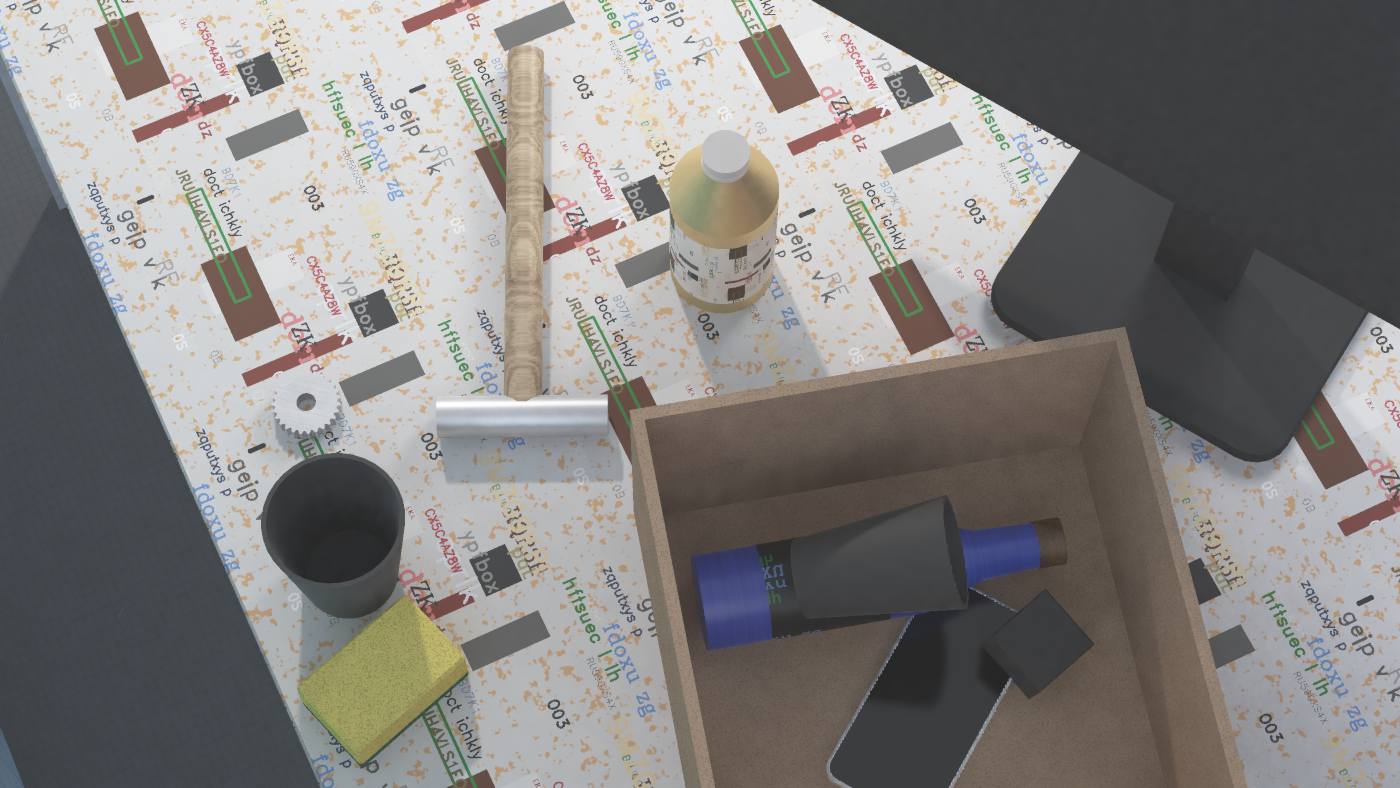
From this vantage point, how far off is the point at (1381, 53)? Give it in m. Round it. Leave out the unit.
1.5
What is the distance between the camera and the cup @ (337, 532)? Give it in m. Round it. Leave out the unit.
1.8
depth from camera for the gear @ (312, 417)
Give it in m. Round it. Leave out the unit.
1.8
I'd like the distance from the camera to the sponge @ (383, 680). Give it in m. Round it. Leave out the unit.
1.7
Guess how far the monitor @ (1235, 166) is from the lens. Give it in m. Round it. Leave out the unit.
1.7
From the point at (362, 556), how far is the gear @ (312, 417)? Give it in m. Round it. Leave out the unit.
0.1
Where along the depth axis is the point at (362, 556), counting from the camera? Give it in m. Round it. Leave out the unit.
1.8
